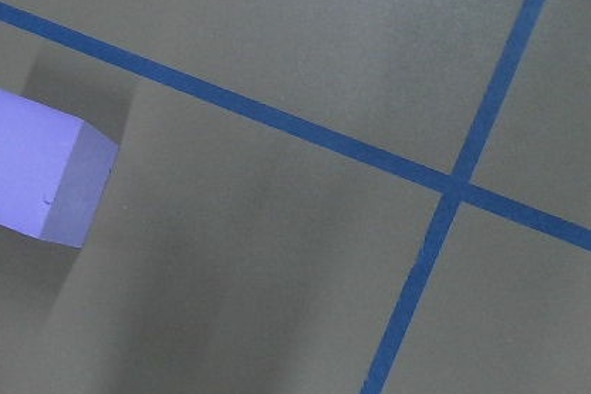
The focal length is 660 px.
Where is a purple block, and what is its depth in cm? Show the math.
Position in the image: (24, 165)
Opposite edges: (2, 224), (46, 107)
Apparent span = sqrt((46 - 2)^2 + (224 - 107)^2) = 125 px
True span ≈ 5.8 cm
Depth = focal length * true span / apparent span = 660 * 5.8 / 125 = 30.6 cm
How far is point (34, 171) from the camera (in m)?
0.304
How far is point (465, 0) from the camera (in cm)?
34.6
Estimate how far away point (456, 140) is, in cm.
34.2
